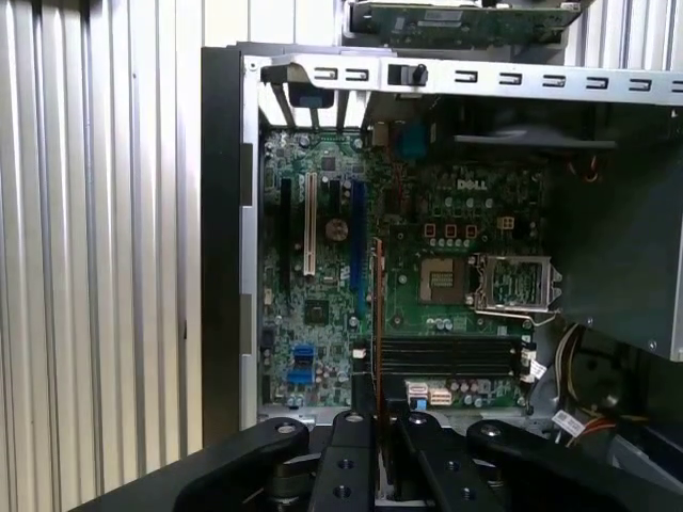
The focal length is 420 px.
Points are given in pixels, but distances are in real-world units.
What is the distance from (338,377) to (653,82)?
29.8 centimetres

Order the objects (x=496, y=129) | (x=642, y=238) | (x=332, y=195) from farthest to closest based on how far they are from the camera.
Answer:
(x=332, y=195) > (x=642, y=238) > (x=496, y=129)

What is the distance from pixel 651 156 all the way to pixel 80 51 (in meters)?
0.44

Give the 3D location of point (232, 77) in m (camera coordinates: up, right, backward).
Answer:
(0.089, -0.053, -0.203)

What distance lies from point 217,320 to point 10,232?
0.946 ft

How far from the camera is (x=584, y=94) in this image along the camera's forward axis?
20.8cm

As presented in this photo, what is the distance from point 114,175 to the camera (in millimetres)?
370

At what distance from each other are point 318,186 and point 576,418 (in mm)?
309

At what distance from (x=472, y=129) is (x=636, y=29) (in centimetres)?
27.5

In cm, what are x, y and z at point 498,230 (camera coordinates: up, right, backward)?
(2.6, 13.8, -37.2)

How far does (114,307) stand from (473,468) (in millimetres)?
376

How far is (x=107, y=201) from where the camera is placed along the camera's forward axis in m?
0.37

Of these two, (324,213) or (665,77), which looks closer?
(665,77)

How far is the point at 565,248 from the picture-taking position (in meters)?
0.35

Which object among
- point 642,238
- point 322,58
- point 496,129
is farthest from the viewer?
point 642,238

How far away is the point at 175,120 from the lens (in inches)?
14.43

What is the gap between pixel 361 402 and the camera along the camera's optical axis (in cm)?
13.7

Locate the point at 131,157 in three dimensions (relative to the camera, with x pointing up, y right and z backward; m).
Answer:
(0.091, -0.185, -0.369)

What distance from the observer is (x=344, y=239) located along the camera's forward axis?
36.3 centimetres

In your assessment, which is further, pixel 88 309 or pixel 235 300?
pixel 88 309

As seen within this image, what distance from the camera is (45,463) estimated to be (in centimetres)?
39.4

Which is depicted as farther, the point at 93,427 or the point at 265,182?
the point at 93,427

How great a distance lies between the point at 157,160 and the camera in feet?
1.21
